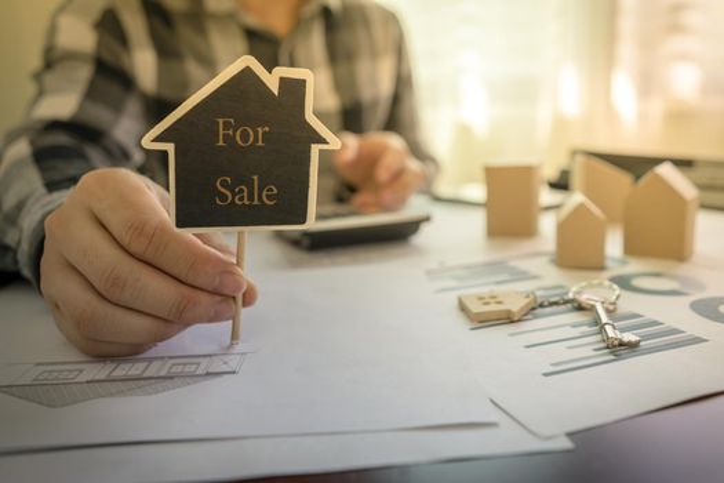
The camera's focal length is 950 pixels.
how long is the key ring About 2.5 cm
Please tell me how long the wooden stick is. About 5.1 cm
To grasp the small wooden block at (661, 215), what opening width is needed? About 4.1 cm
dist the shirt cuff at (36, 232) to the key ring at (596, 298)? About 28.4 cm
